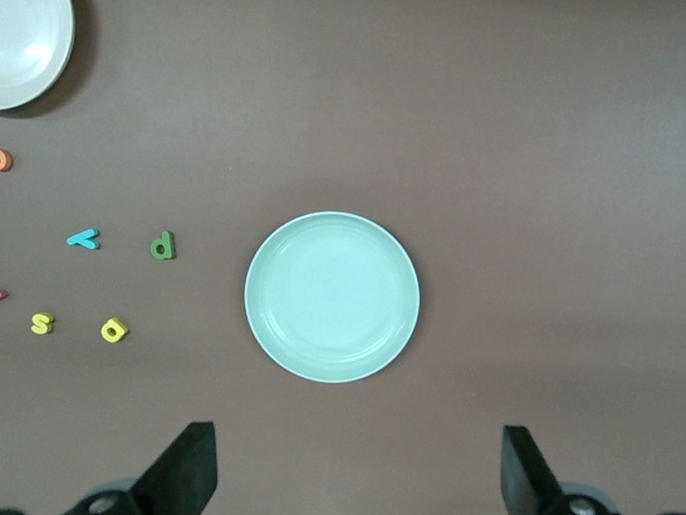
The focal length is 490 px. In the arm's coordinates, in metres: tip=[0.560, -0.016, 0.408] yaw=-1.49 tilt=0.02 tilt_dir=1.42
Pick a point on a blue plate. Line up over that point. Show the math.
Blue plate: at (332, 292)
Where the gripper would land: (387, 271)
Error right in the image ≈ -0.065 m
Error up in the image ≈ -0.023 m
Image right, in the arm's axes = (cos(yaw), sin(yaw)) = (cos(-1.49), sin(-1.49)) = (0.081, -0.997)
Image up, in the arm's axes = (-sin(yaw), cos(yaw)) = (0.997, 0.081)
Move = error right × image right + error up × image up = -0.065 × (0.081, -0.997) + (-0.023) × (0.997, 0.081) = (-0.028, 0.063) m
Target = tip + move = (0.560, -0.016) + (-0.028, 0.063) = (0.532, 0.047) m
Length of the move = √((-0.028)² + 0.063²) = 0.069 m
Lined up already (within 0.02 m)? 0.069 ≥ 0.02, so no
